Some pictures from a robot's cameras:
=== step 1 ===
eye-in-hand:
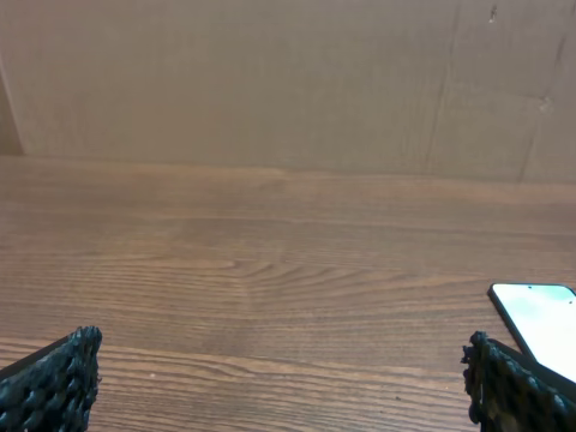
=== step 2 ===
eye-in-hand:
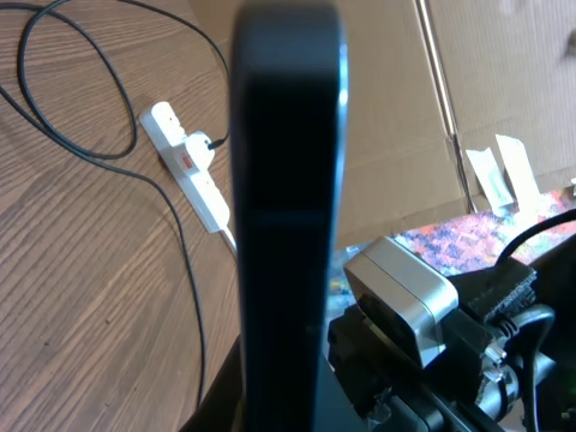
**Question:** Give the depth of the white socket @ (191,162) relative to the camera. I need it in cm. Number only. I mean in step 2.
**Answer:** 53.3

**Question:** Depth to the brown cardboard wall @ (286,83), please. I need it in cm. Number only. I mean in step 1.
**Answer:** 56.2

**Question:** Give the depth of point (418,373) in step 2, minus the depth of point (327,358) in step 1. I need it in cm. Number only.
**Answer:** -12.3

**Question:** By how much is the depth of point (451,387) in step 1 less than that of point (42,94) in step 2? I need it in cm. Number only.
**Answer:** 10.5

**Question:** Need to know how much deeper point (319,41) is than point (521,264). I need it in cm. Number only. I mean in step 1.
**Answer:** 12.4

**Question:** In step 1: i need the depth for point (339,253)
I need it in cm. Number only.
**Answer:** 42.2

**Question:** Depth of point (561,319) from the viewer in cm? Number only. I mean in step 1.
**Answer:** 32.8

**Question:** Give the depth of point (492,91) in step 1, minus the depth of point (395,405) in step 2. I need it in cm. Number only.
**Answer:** 37.6

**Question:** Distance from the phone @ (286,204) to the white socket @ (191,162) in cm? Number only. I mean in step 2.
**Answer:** 50.9

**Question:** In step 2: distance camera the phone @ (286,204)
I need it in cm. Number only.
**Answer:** 4.6

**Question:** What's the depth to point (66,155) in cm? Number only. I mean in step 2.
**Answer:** 39.2

